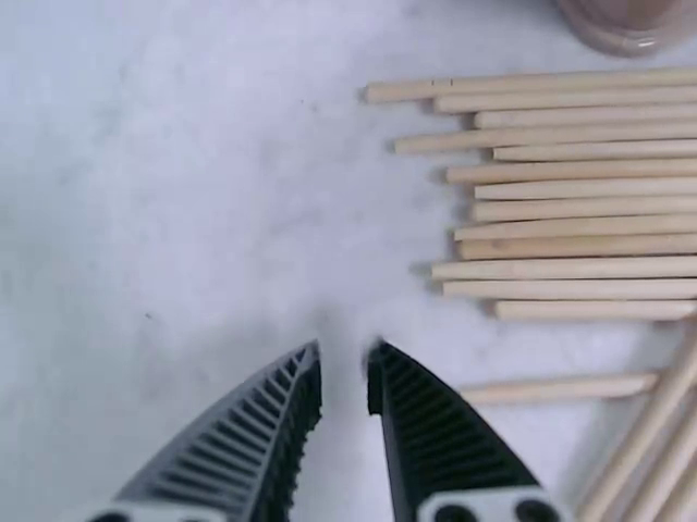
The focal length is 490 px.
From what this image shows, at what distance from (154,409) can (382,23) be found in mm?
126

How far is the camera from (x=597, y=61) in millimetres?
137

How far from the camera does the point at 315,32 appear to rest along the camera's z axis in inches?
5.64

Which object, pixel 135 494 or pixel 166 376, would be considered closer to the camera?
pixel 135 494

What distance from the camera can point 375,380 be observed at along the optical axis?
0.404ft

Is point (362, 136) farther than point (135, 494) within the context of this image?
Yes

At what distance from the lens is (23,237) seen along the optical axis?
0.142m

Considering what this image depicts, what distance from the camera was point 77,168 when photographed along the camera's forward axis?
14.4cm

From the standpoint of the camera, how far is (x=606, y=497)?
12.2cm

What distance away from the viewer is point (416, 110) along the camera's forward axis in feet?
0.454

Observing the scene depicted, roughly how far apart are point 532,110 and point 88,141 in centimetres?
12.5

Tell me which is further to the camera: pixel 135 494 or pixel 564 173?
pixel 564 173

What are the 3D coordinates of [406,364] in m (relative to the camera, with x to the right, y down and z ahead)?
(0.017, 0.027, 0.121)

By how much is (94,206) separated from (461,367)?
112 millimetres

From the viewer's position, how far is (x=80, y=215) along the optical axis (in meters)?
0.142

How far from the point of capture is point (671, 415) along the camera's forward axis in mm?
125

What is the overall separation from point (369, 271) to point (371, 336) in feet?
0.058

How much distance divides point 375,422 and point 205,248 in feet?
0.218

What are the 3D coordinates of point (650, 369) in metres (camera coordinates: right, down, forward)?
(0.082, 0.030, 0.129)

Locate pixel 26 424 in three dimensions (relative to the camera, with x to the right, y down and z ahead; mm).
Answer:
(-86, 47, 137)

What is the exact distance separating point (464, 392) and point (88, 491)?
105 millimetres
